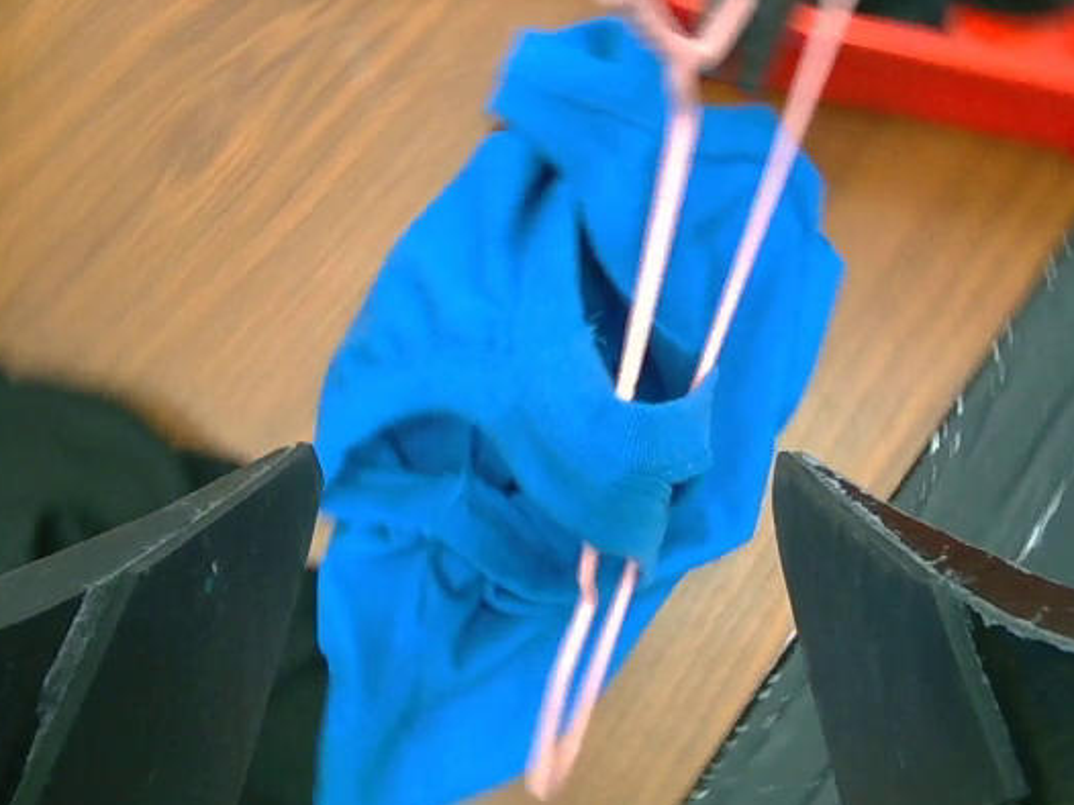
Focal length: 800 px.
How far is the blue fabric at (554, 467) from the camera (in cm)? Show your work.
Physical size ~ 18.3 cm
Opposite edges: (343, 343), (709, 558)
Size in the image = sqrt((709 - 343)**2 + (558 - 343)**2) = 424 px
Depth = focal length * physical size / size in the image = 800 * 18.3 / 424 = 34.5 cm
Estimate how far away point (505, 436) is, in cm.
30.6
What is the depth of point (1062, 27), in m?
0.432
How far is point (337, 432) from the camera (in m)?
0.328
